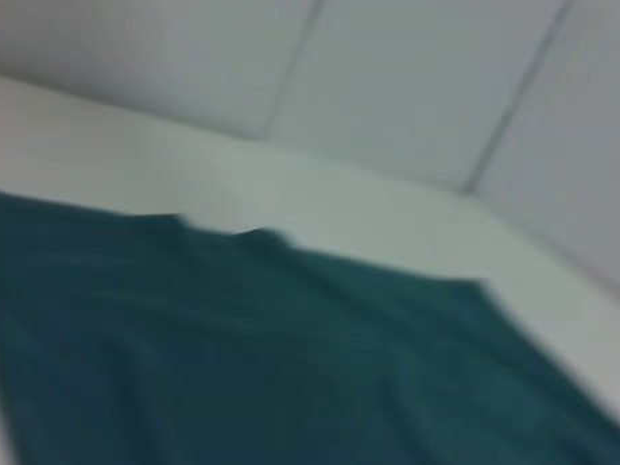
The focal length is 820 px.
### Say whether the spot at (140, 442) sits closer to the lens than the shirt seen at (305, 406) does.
Yes

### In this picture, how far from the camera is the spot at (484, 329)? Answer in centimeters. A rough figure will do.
Around 73 centimeters

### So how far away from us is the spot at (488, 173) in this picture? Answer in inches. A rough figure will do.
Around 49 inches

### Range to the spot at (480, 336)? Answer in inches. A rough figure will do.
Around 28 inches

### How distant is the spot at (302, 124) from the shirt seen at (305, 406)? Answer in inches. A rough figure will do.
Around 25 inches

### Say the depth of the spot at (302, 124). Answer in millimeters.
Around 1068 millimeters

